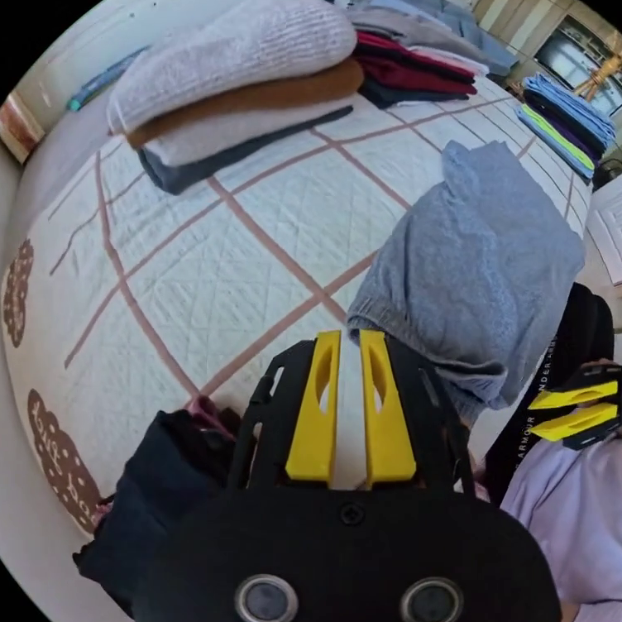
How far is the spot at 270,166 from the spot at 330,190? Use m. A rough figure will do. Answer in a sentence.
It's about 0.11 meters.

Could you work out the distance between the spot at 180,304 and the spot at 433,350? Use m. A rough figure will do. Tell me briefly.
0.33 meters or so.

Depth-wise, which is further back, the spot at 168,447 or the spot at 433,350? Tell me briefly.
Probably the spot at 433,350.

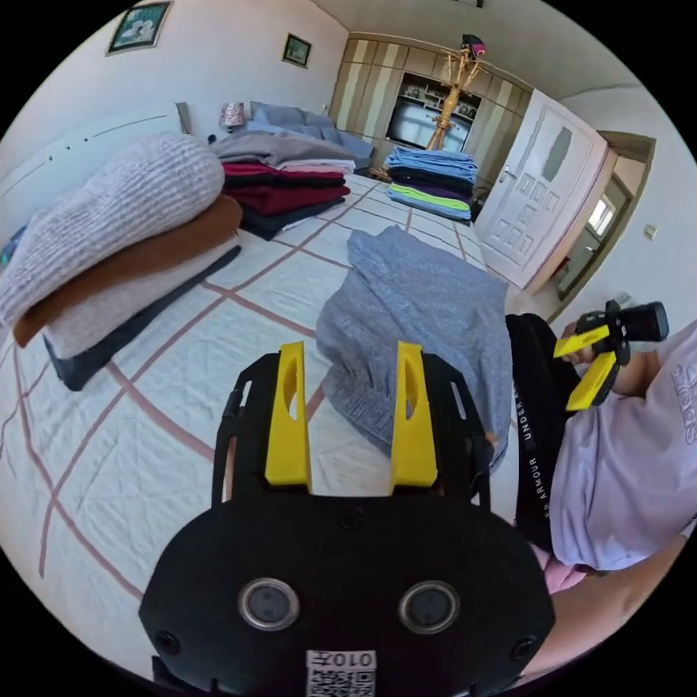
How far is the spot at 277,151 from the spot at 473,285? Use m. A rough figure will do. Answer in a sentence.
It's about 0.55 meters.

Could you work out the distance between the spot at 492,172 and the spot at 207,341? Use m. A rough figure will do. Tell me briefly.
4.70 meters or so.

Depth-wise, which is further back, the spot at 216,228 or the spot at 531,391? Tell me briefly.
Probably the spot at 531,391.

